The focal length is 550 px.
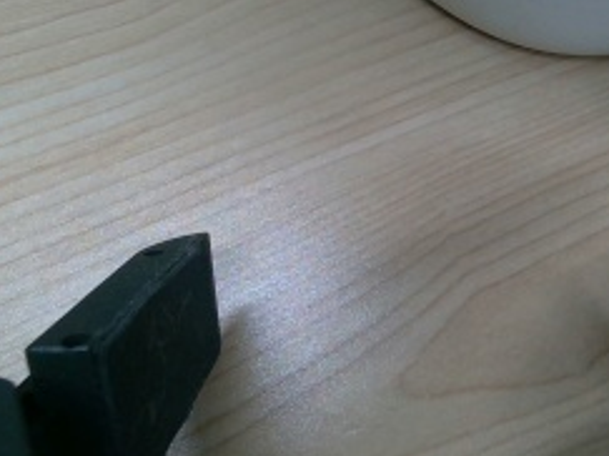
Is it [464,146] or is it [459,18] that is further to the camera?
[459,18]

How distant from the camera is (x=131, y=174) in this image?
0.127 metres

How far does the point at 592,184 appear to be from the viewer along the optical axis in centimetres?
11.3

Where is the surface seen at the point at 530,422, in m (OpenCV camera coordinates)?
(0.040, 0.034, 0.091)

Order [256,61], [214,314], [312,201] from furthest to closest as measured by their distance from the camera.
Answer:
[256,61] > [312,201] > [214,314]

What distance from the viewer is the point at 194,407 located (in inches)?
3.93

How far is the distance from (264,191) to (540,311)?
2.47 inches

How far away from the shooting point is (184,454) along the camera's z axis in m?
0.096

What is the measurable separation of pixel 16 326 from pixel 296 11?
0.101m

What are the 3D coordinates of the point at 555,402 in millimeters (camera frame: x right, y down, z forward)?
(45, 31, 92)

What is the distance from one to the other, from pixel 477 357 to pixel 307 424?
0.033 metres

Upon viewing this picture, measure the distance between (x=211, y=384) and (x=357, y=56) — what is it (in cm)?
8.7

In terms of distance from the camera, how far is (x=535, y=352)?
0.097 metres

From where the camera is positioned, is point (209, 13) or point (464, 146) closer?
point (464, 146)

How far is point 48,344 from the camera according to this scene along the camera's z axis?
65 millimetres

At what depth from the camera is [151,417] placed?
7.3cm

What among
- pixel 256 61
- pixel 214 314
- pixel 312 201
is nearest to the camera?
pixel 214 314

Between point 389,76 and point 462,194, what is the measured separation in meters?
0.038

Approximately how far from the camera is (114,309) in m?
0.071

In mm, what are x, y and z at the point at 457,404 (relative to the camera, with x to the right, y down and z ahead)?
(27, 32, 94)

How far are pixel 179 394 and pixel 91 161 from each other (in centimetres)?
6.9

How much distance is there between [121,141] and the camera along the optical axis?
132mm

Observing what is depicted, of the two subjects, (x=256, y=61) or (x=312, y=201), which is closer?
(x=312, y=201)
